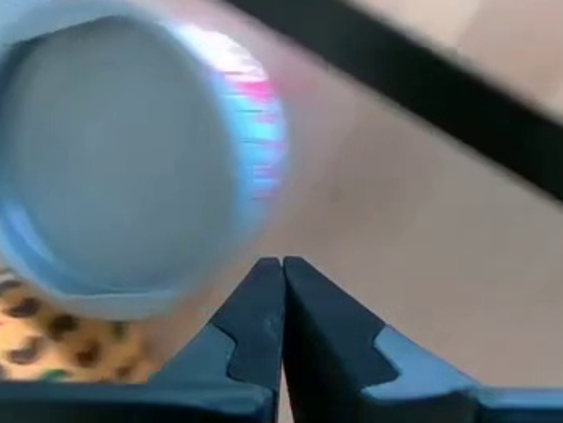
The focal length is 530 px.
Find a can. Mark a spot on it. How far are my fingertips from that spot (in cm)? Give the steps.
Where the fingertips would meet: at (277, 280), depth: about 11.0 cm
Can: at (130, 143), depth: about 11.1 cm
Forward = object depth - fingertip depth = 11.1 - 11.0 = 0.1 cm
Right of the fingertips: about -3.1 cm
Down from the fingertips: about -2.9 cm
Total distance = sqrt(forward^2 + right^2 + down^2) = sqrt(0.1^2 + (-3.1)^2 + (-2.9)^2) = 4.2 cm
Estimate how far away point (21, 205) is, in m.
0.122
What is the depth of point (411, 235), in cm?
25.9
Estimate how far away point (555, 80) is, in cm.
22.7
